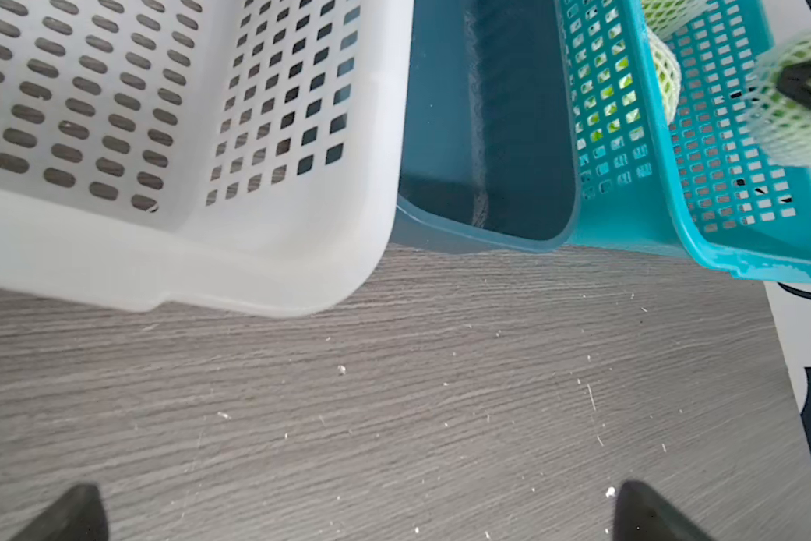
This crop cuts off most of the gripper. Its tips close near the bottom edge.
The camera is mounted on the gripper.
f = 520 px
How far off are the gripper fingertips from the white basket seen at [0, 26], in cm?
20.7 cm
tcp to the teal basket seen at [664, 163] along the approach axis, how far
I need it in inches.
7.5 in
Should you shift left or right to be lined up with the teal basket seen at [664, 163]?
Right
